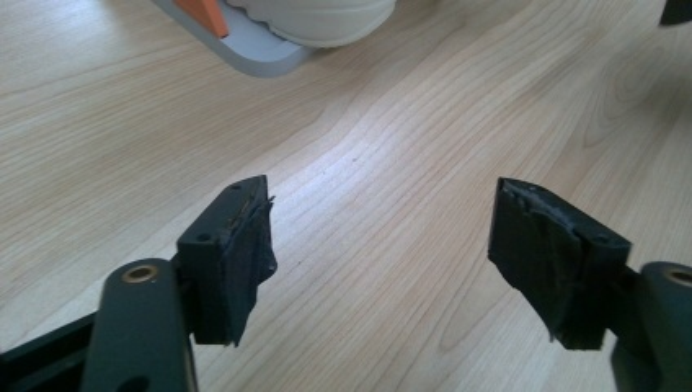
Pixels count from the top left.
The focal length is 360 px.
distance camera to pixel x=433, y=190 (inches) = 7.8
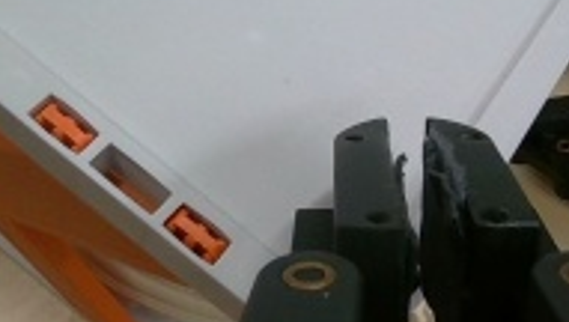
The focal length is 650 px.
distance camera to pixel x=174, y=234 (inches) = 3.9
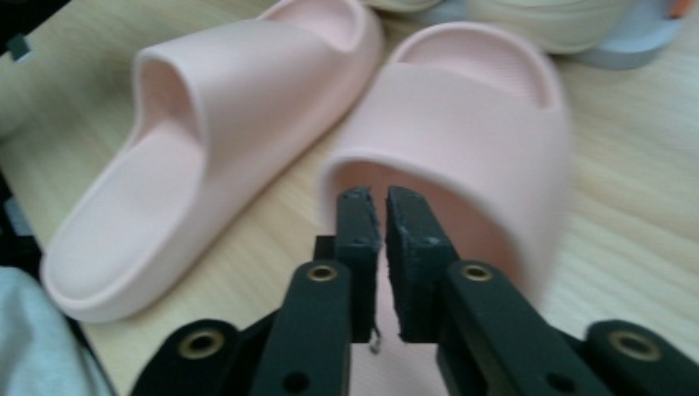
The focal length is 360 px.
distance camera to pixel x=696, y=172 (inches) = 6.7
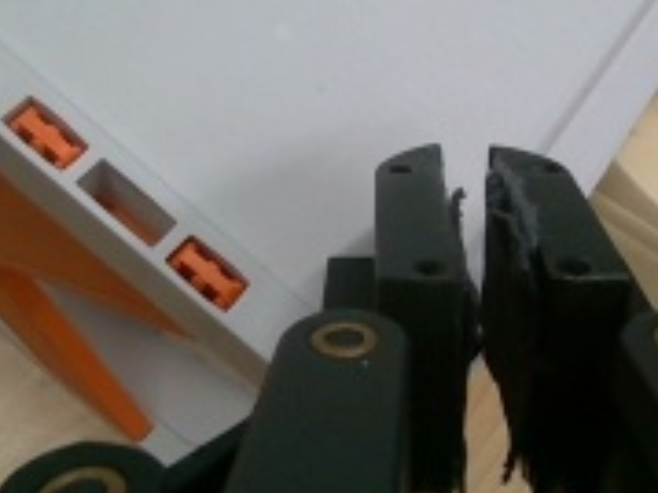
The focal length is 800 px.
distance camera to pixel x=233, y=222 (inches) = 3.7
